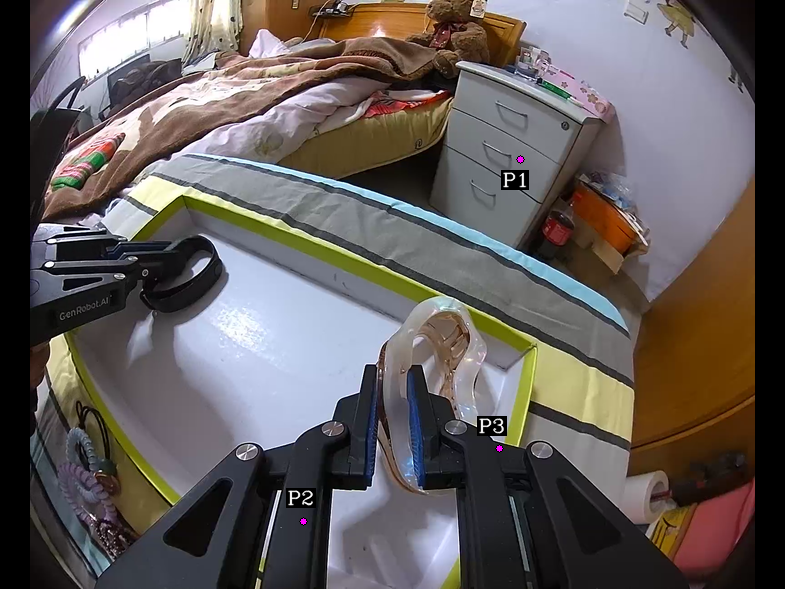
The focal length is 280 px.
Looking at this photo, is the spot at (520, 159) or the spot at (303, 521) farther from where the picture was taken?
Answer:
The spot at (520, 159)
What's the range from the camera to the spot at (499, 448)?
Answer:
7.1 centimeters
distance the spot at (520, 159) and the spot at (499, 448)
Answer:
81.6 centimeters
